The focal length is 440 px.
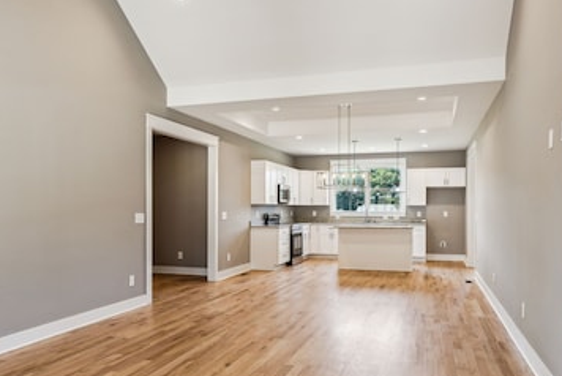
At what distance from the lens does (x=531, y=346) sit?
309cm

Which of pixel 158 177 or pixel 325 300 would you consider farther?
pixel 158 177

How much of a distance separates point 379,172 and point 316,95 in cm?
582

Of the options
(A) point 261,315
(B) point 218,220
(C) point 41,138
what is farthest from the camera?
(B) point 218,220

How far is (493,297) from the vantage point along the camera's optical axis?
5.05 metres

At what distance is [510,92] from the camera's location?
4.05m

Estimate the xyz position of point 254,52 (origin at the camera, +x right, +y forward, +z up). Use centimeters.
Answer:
(-28, 500, 150)

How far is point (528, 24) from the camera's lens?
3.28 m

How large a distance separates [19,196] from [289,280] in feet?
14.0

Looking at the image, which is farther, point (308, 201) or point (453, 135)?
point (308, 201)

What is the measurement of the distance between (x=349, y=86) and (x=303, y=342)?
2.80 metres

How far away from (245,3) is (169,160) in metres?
3.82

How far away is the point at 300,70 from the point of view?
5.06 m

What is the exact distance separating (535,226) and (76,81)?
420 cm

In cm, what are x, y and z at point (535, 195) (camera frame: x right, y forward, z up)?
(183, 306, -5)

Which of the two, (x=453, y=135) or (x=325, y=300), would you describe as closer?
(x=325, y=300)

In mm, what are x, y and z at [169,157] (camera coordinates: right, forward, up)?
(-1907, 7741, 518)

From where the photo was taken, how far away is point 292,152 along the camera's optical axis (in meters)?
10.6

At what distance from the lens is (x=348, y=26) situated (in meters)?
4.48

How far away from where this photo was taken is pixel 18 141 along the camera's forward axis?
3.79 m

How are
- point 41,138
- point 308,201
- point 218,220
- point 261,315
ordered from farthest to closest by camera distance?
point 308,201 → point 218,220 → point 261,315 → point 41,138

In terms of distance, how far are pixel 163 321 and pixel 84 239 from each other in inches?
44.7

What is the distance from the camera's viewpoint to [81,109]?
4.41m
